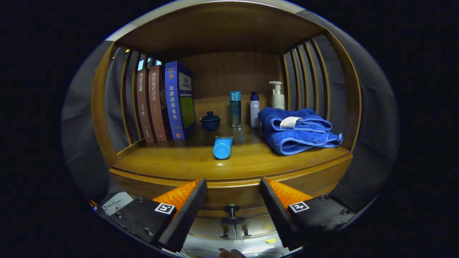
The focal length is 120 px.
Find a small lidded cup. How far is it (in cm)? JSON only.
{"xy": [210, 120], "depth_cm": 36.0}
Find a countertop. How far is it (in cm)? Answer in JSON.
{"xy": [179, 163], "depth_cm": 19.1}
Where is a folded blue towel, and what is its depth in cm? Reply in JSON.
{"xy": [298, 130], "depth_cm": 19.8}
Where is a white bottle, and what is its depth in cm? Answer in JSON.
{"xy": [254, 109], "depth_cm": 37.2}
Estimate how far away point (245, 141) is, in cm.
28.0
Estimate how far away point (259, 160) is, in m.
0.190
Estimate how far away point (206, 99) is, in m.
0.452
